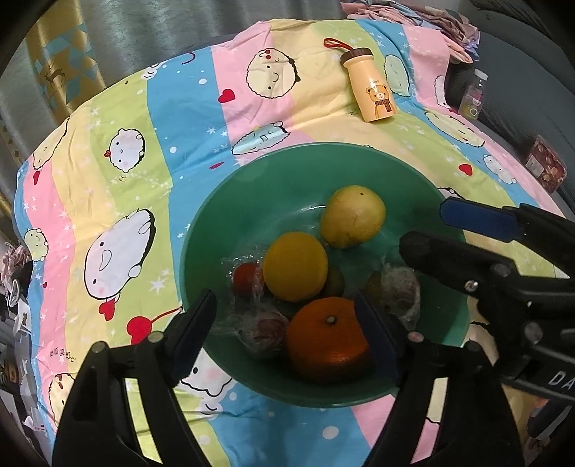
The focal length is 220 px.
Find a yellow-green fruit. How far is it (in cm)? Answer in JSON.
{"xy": [354, 217], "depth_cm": 18.1}
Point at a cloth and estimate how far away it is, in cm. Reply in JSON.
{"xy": [107, 161], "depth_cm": 27.2}
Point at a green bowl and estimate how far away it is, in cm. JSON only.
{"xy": [251, 187], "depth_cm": 20.0}
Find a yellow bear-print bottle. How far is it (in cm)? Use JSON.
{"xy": [373, 86], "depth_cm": 29.3}
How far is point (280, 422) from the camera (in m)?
0.132
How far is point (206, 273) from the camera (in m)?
0.161
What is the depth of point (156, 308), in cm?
20.3
